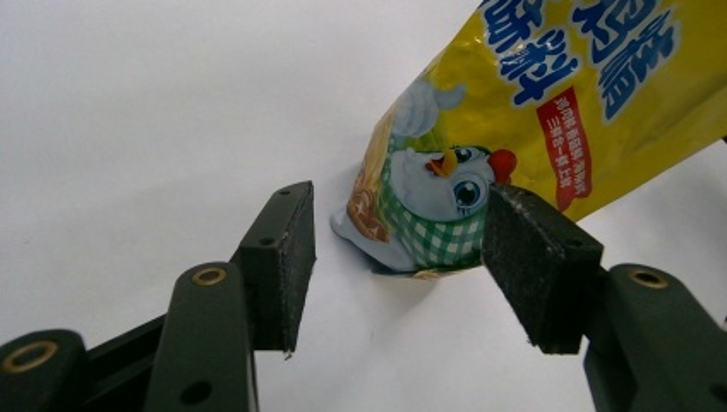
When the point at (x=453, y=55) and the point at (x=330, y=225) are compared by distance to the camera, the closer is the point at (x=453, y=55).
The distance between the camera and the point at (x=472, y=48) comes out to 138 millimetres.
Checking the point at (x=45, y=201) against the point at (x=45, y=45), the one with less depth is the point at (x=45, y=201).
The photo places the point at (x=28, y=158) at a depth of 153 millimetres.
